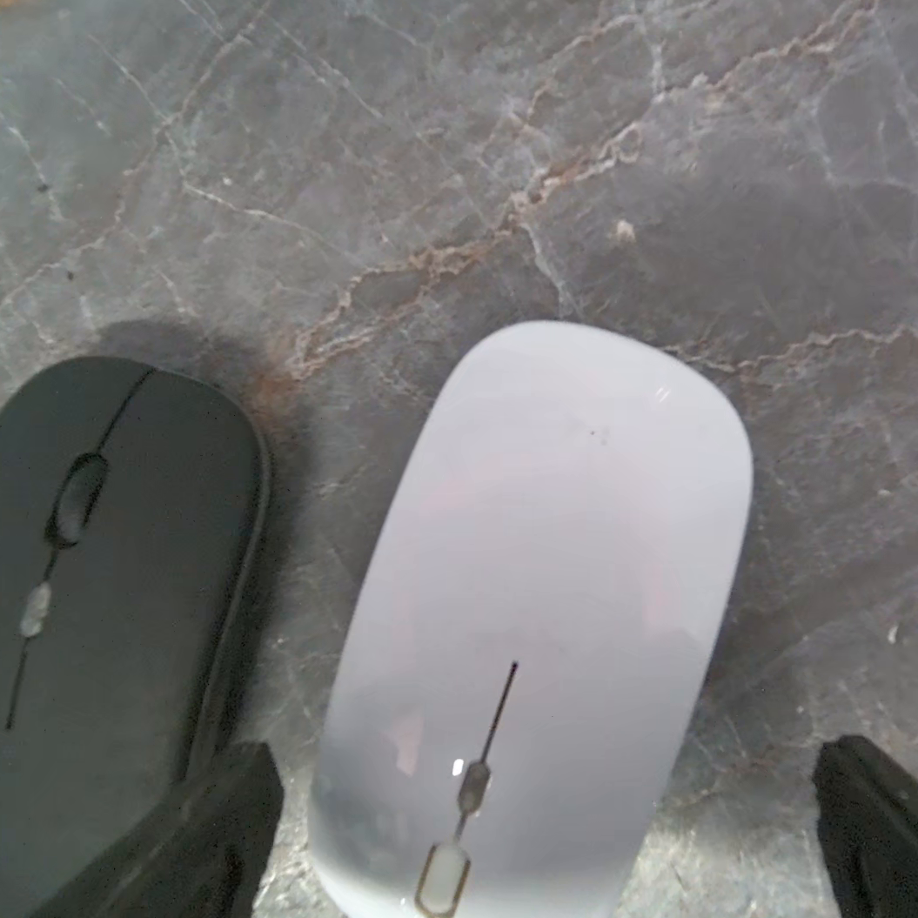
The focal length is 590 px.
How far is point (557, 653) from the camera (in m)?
0.092
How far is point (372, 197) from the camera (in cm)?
11.8
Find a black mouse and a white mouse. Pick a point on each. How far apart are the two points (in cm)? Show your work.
Black mouse: pixel (91, 569), depth ~ 10.2 cm
White mouse: pixel (555, 558), depth ~ 9.3 cm
Difference in the image plane ~ 8.1 cm
Depth difference = 10.2 - 9.3 = 0.9 cm
Straight-line distance = sqrt(difference in the image plane**2 + depth difference**2) = sqrt(8.1**2 + 0.9**2) = 8.1 cm
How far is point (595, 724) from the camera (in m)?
0.092
